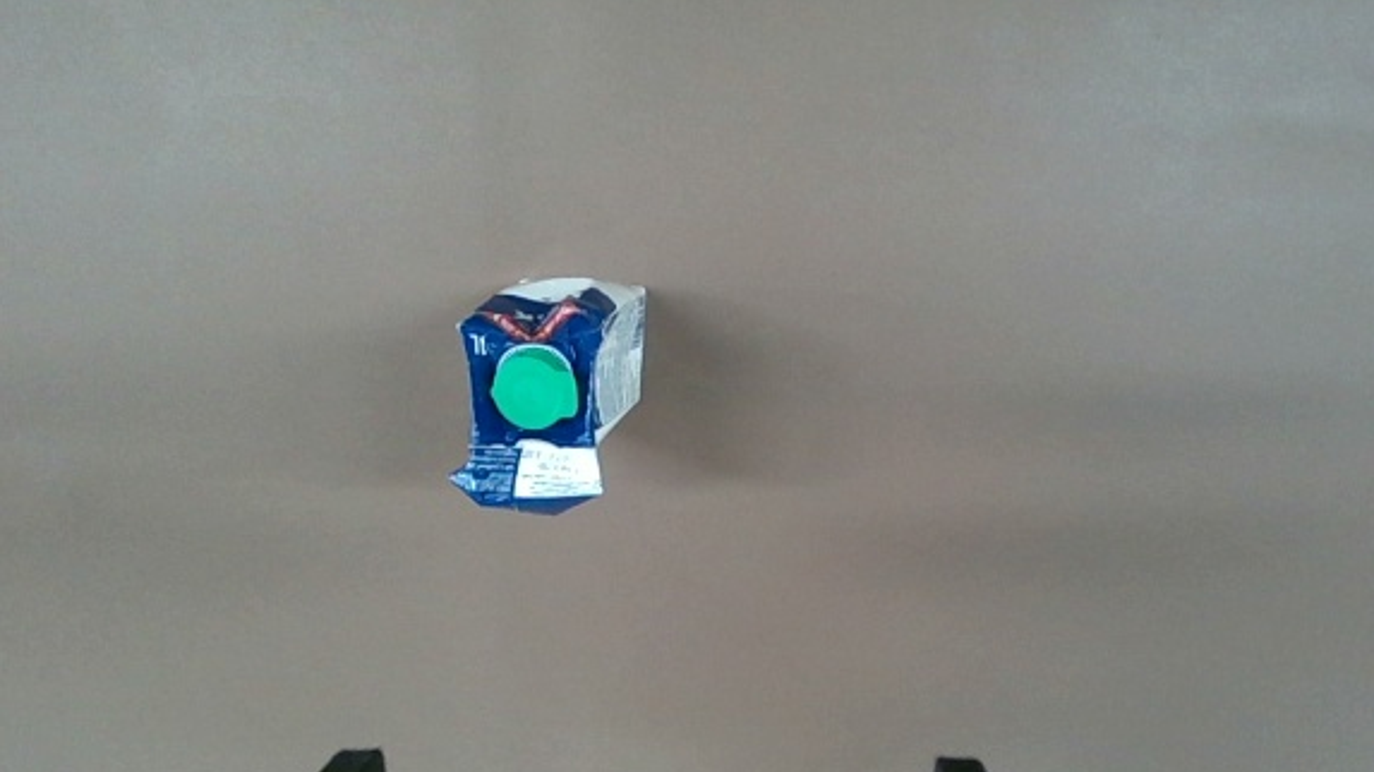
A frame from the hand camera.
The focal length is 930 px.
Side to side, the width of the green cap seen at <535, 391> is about 34 mm.
